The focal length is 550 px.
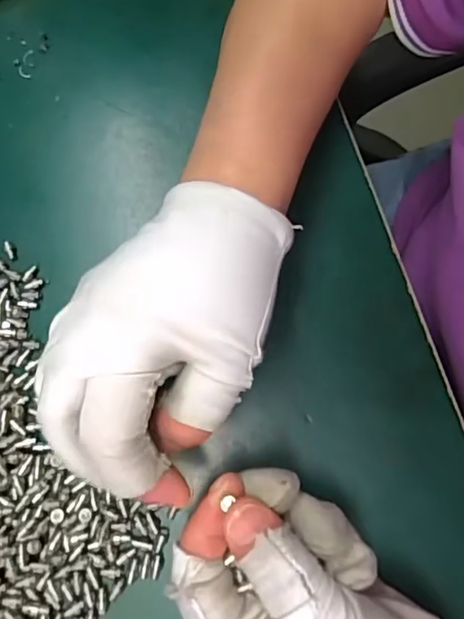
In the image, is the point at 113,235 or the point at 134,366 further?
the point at 113,235

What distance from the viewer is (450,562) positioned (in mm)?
272

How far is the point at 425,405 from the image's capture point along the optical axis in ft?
0.91

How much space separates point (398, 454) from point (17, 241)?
0.731ft

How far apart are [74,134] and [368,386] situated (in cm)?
21.0

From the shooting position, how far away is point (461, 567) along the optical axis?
0.887ft

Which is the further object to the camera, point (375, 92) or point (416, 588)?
point (375, 92)

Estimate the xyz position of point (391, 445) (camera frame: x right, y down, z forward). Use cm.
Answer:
(7.6, 6.3, 28.2)

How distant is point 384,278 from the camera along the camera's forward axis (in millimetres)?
286

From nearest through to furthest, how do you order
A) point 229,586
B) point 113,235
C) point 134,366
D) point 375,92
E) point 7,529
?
1. point 134,366
2. point 229,586
3. point 7,529
4. point 113,235
5. point 375,92

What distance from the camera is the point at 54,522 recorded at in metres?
0.27

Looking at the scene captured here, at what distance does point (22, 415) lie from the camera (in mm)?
272

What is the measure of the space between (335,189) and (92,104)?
14.8 centimetres

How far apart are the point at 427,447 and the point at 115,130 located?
232 mm

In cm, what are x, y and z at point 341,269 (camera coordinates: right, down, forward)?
(5.6, -2.2, 28.8)

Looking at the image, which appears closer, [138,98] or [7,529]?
[7,529]

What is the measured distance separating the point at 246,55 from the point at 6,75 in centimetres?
15.7

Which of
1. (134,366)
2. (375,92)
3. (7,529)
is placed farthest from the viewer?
(375,92)

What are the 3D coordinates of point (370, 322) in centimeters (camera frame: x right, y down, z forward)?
(6.9, 0.4, 28.4)

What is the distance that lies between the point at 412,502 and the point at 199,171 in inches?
7.27

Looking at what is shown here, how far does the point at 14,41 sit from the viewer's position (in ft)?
1.01

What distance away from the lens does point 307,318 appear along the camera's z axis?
28.7cm

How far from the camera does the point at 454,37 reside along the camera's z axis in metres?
0.28
